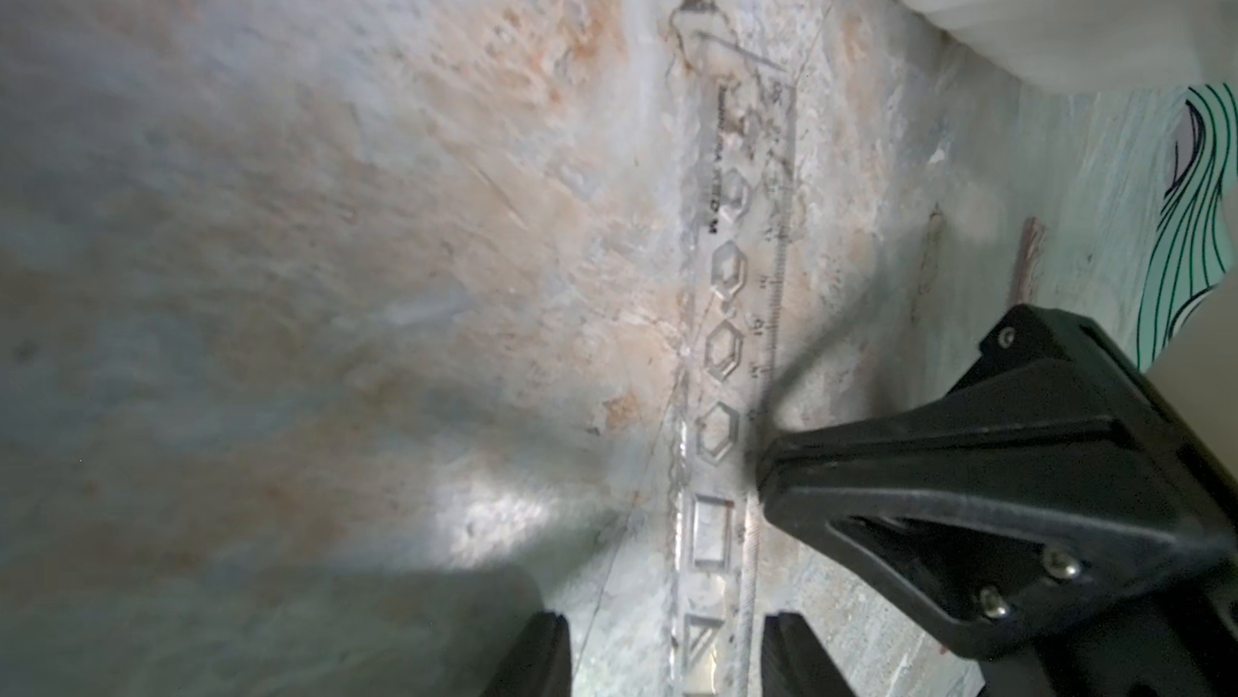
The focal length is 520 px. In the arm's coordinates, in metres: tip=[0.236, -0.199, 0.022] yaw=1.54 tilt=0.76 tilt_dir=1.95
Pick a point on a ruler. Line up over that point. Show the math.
Ruler: at (739, 190)
Spot straight below the gripper: (612, 594)
Offset right in the picture ~ 0.033 m
Offset up in the picture ~ 0.077 m
Picture right, in the arm's axes = (cos(yaw), sin(yaw)) = (cos(1.54), sin(1.54)) = (0.031, 1.000)
Picture up, in the arm's axes = (-sin(yaw), cos(yaw)) = (-1.000, 0.031)
Move = offset right * picture right + offset up * picture up = 0.033 * (0.031, 1.000) + 0.077 * (-1.000, 0.031) = (-0.076, 0.035) m
Goal = tip + move = (0.236, -0.199) + (-0.076, 0.035) = (0.160, -0.164) m
Distance to move = sqrt((-0.076)**2 + 0.035**2) = 0.084 m
Lined up to begin with (within 0.02 m)? 0.084 >= 0.02, so no
